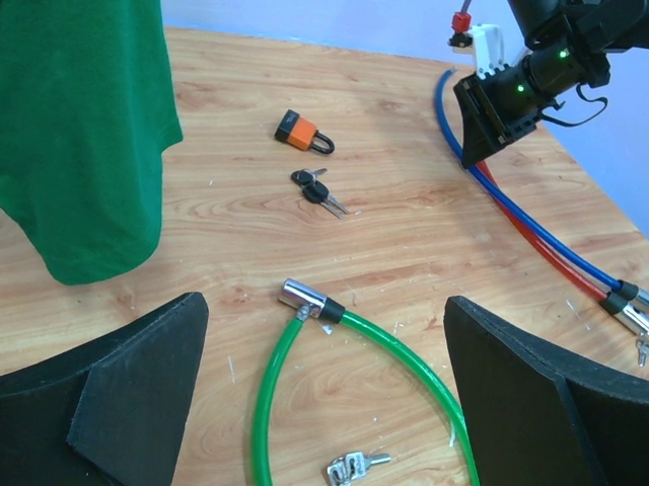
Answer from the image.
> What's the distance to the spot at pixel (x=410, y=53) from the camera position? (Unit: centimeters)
81.8 cm
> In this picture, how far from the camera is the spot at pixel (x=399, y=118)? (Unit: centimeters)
66.3 cm
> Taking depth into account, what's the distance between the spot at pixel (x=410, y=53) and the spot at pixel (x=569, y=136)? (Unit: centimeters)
36.5 cm
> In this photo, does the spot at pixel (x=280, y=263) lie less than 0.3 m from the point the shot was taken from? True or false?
false
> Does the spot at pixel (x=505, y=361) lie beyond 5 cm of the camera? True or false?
true
